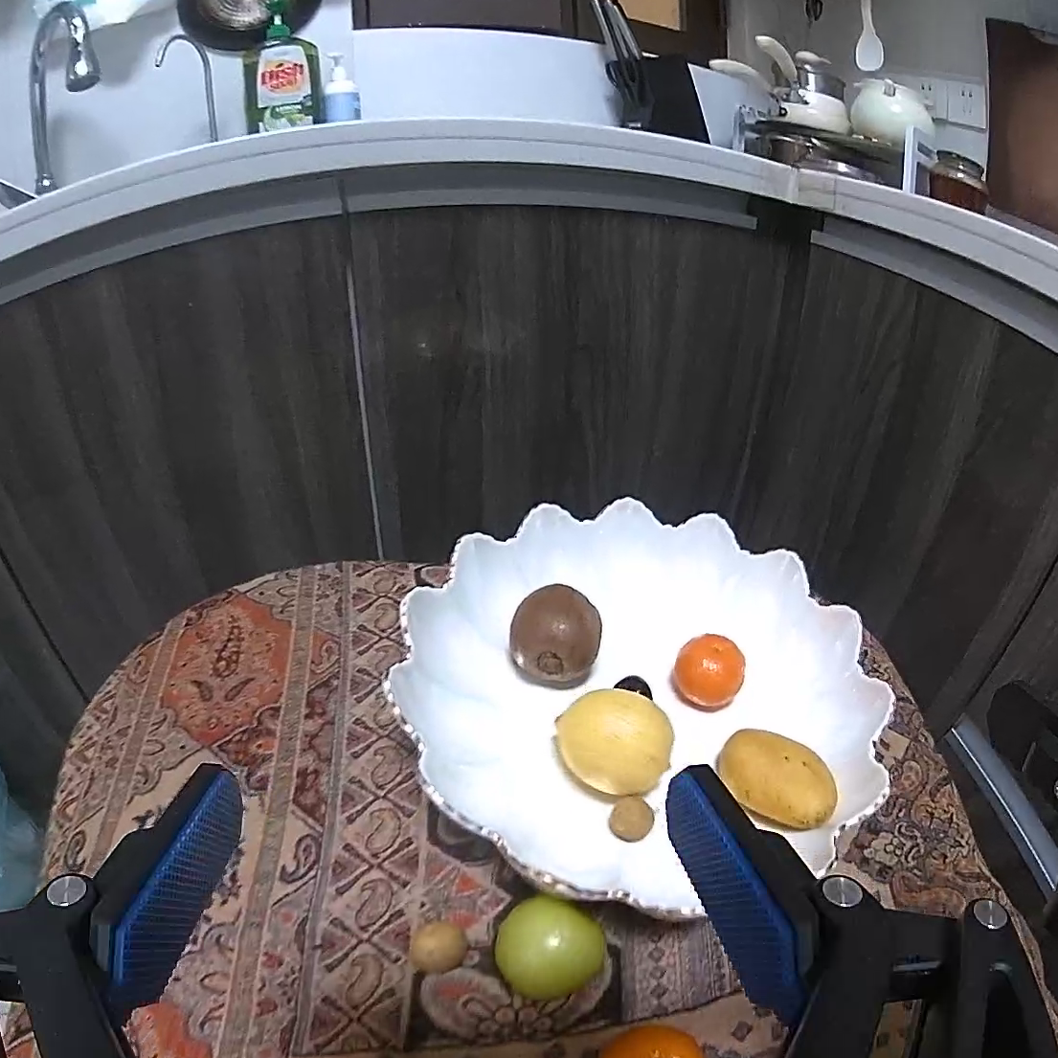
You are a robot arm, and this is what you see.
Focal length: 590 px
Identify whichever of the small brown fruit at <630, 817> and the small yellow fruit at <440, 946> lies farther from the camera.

small brown fruit

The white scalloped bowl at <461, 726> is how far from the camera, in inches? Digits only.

12.7

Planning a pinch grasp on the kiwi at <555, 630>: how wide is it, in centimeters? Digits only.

5.4

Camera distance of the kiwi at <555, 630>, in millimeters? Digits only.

335

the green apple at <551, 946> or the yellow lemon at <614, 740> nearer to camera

green apple

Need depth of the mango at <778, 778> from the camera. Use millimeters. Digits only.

258

